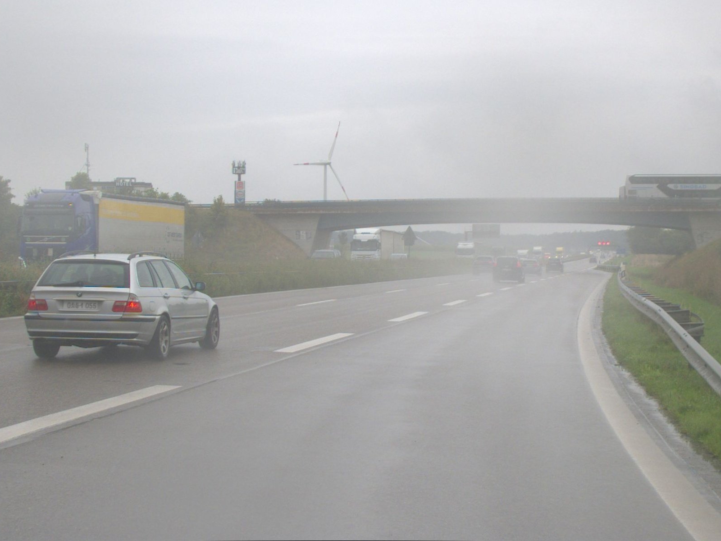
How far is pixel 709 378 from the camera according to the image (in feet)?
62.1

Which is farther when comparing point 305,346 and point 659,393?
point 305,346

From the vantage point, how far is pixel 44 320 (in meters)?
18.2

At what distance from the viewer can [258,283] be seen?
5558cm

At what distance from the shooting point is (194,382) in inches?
673

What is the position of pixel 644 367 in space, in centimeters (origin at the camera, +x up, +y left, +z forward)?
(-128, -379, 2074)

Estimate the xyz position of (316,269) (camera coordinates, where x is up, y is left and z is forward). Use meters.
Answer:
(0.03, 1.92, 67.09)

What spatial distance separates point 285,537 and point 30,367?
1078 centimetres

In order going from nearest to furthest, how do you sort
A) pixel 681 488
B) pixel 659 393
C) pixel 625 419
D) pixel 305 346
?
pixel 681 488 → pixel 625 419 → pixel 659 393 → pixel 305 346

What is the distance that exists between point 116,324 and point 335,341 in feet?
24.5

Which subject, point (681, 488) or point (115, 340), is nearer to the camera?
point (681, 488)

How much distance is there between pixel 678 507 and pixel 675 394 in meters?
7.50

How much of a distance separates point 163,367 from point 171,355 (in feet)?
6.15

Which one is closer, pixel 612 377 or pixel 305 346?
pixel 612 377

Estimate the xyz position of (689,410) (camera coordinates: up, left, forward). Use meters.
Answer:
(-1.36, -3.21, 15.15)

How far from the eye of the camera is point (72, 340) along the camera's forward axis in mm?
18239

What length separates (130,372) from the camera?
59.8 feet

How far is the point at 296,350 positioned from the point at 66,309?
16.8ft

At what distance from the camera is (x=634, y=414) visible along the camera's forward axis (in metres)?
15.3

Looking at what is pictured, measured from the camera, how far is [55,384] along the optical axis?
656 inches

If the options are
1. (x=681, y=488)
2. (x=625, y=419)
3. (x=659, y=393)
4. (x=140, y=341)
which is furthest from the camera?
(x=140, y=341)

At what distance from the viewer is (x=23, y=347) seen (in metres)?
18.3

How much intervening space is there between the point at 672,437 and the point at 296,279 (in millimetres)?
48755
